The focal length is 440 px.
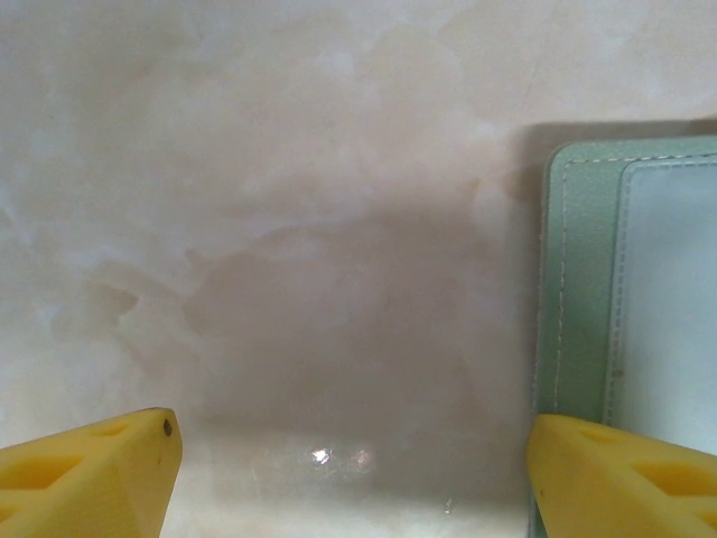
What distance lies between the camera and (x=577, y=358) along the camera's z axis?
0.294 feet

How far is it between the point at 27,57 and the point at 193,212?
2.04 inches

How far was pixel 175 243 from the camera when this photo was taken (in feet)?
0.329

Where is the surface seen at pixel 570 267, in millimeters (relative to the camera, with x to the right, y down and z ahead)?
(44, -1, 88)

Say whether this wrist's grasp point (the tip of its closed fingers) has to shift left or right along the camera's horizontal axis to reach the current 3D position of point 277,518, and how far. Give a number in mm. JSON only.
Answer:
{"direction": "left", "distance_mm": 19}

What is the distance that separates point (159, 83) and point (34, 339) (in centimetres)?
6.9

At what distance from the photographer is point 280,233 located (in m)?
0.097

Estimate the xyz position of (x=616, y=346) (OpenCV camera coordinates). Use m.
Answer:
(0.054, 0.015, 0.089)

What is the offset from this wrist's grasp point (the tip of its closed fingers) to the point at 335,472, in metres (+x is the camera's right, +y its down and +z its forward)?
(-0.004, 0.012, 0.009)

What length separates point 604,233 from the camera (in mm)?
86

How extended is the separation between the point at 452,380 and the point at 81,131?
0.101m

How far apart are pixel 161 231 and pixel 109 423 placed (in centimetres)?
4.2

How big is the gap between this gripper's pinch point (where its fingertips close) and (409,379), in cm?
1.7

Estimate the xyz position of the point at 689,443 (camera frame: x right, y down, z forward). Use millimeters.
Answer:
(70, 35, 91)

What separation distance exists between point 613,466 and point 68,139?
126 mm

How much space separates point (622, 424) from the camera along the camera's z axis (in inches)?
3.58

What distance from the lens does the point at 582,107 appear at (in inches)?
3.40

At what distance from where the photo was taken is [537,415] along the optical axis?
3.63 inches

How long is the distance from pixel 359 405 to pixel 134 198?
6.9 centimetres

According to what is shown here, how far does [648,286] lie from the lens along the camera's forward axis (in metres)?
0.087

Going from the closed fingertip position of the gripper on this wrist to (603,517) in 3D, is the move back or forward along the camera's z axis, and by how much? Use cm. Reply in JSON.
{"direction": "back", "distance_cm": 2.6}

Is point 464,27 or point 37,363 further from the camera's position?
point 37,363

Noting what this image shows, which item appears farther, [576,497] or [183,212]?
[183,212]

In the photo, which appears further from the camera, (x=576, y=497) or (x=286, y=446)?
(x=286, y=446)

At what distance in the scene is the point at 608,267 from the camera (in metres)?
0.087
